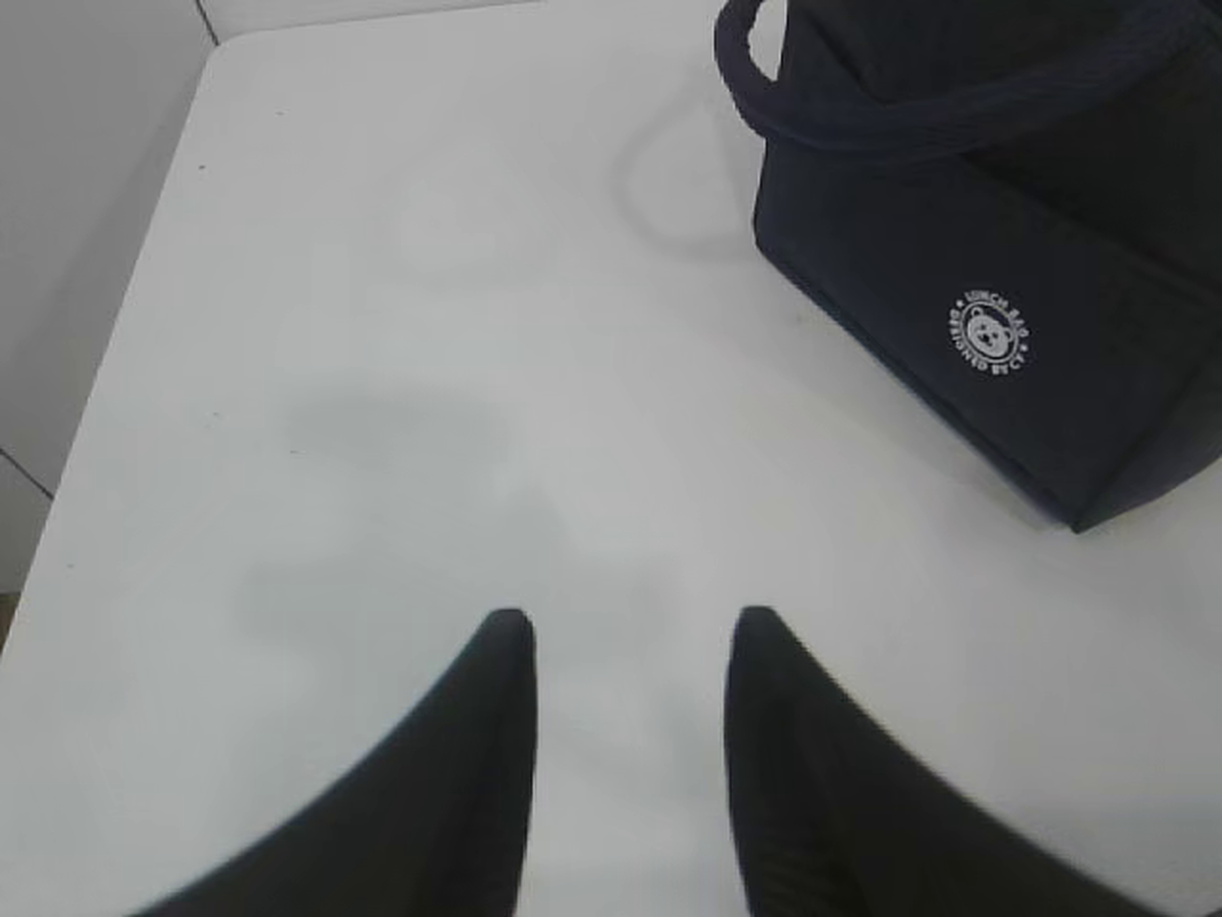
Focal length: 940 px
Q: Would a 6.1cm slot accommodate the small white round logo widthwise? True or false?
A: true
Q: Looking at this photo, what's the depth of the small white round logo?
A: 35cm
